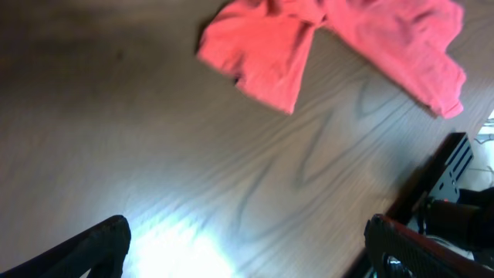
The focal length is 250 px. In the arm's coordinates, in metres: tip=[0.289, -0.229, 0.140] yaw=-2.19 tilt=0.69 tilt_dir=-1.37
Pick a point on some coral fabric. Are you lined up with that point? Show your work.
Coral fabric: pixel (400, 31)
Going straight down, the gripper lands at: (165, 180)
Gap right in the image ≈ 0.352 m
Gap up in the image ≈ 0.216 m
Image right, in the arm's axes = (cos(yaw), sin(yaw)) = (cos(-2.19), sin(-2.19)) = (-0.580, -0.814)
Image up, in the arm's axes = (-sin(yaw), cos(yaw)) = (0.814, -0.580)
Move = gap right · image right + gap up · image up = 0.352 · (-0.580, -0.814) + 0.216 · (0.814, -0.580) = (-0.028, -0.412) m
Target = tip + move = (0.289, -0.229) + (-0.028, -0.412) = (0.261, -0.641) m
Distance to move = √((-0.028)² + (-0.412)²) = 0.413 m
Lined up (within 0.02 m)? 0.413 ≥ 0.02, so no
